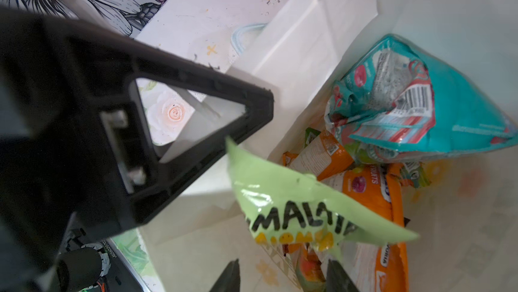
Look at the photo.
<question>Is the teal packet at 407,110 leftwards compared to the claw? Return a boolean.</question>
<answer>False</answer>
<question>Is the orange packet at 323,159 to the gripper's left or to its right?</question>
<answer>That's right.</answer>
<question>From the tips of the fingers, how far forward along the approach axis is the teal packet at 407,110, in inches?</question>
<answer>2.3 inches along the approach axis.</answer>
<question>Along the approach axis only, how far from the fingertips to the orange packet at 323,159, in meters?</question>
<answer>That'd be 0.130 meters.</answer>
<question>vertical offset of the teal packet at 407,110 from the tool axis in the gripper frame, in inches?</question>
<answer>It's 2.2 inches up in the gripper's frame.</answer>
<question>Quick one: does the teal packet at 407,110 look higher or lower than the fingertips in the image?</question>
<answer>The teal packet at 407,110 is higher in the image.</answer>
